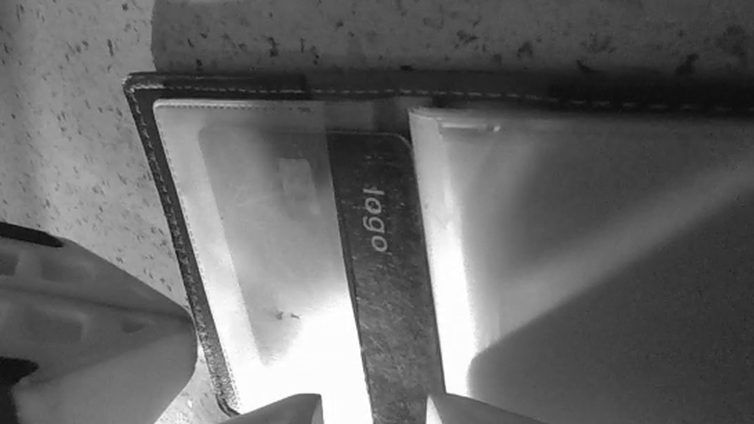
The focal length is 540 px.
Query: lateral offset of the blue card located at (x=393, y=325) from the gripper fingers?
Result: right: 0.004 m
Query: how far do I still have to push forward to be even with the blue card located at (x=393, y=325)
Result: 0.018 m
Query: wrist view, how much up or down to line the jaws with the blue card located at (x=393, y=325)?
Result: up: 0.007 m
